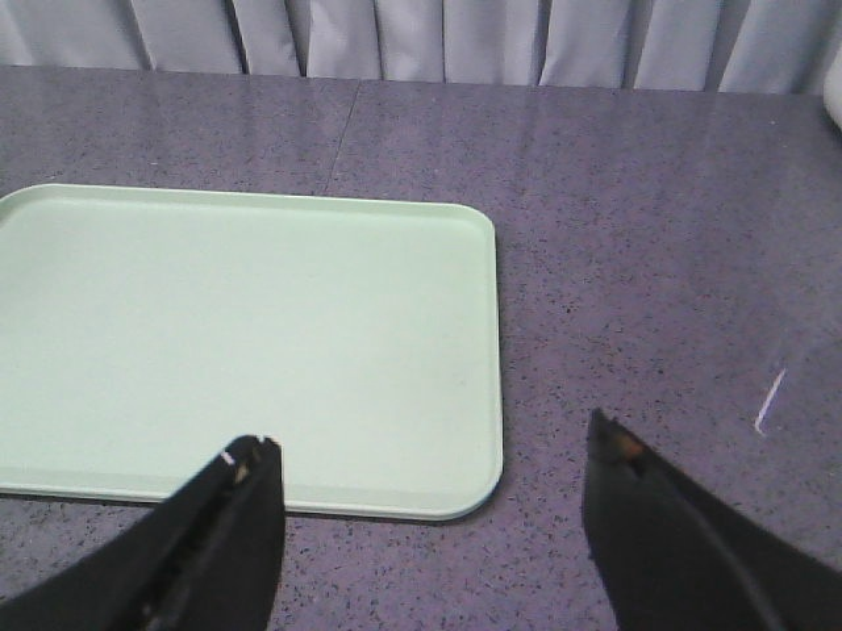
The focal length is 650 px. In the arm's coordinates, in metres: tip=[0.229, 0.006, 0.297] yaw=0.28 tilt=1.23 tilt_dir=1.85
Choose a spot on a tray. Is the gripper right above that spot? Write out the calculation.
Tray: pixel (176, 322)
Spot straight below the gripper: below the image
Error right in the image ~ -0.161 m
Error up in the image ~ 0.241 m
Image right, in the arm's axes = (cos(yaw), sin(yaw)) = (cos(0.28), sin(0.28)) = (0.961, 0.276)
Image up, in the arm's axes = (-sin(yaw), cos(yaw)) = (-0.276, 0.961)
Move = error right * image right + error up * image up = -0.161 * (0.961, 0.276) + 0.241 * (-0.276, 0.961) = (-0.221, 0.187) m
Target = tip + move = (0.229, 0.006) + (-0.221, 0.187) = (0.008, 0.193) m
Distance to move = sqrt((-0.221)**2 + 0.187**2) = 0.289 m
Lined up (within 0.02 m)? 0.289 >= 0.02, so no
